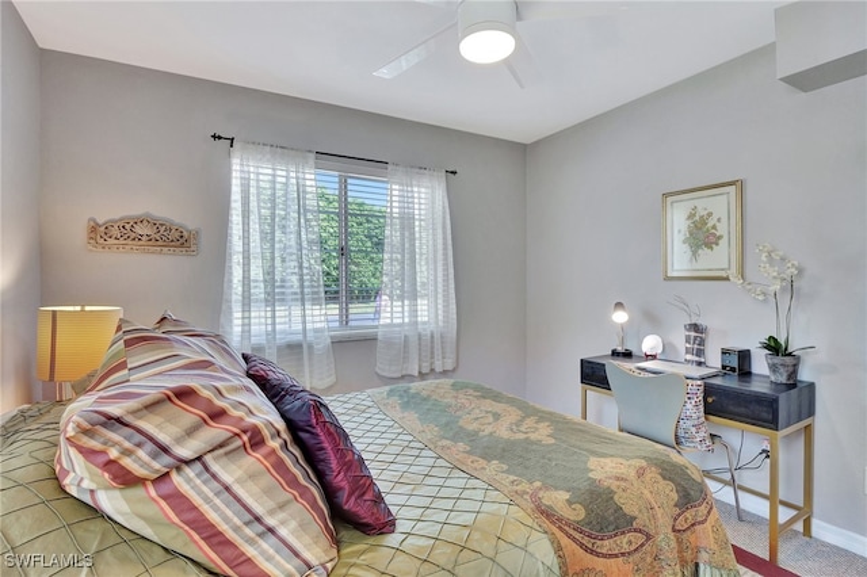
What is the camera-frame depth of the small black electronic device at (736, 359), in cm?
249.8
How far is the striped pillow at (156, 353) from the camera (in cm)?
102.1
